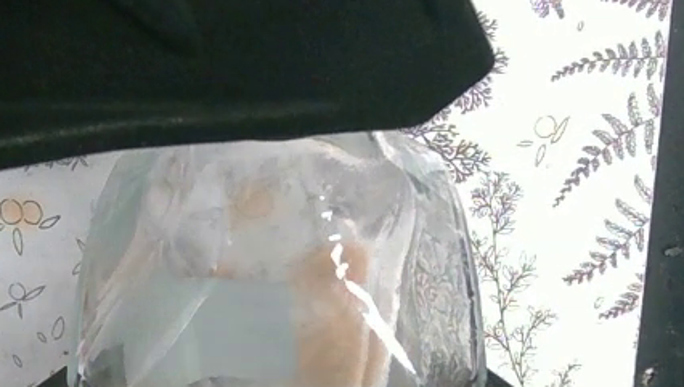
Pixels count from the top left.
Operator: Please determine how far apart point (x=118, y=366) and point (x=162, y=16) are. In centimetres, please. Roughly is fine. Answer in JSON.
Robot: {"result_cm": 6}
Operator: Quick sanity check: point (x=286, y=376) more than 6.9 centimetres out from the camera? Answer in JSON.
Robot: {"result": true}
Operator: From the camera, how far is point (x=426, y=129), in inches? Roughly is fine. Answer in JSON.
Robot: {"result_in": 10}
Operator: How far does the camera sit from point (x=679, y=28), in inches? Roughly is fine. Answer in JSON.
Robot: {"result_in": 9}
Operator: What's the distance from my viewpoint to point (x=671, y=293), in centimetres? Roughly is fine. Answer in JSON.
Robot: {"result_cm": 26}
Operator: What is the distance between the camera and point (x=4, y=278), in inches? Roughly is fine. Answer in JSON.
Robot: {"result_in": 10}
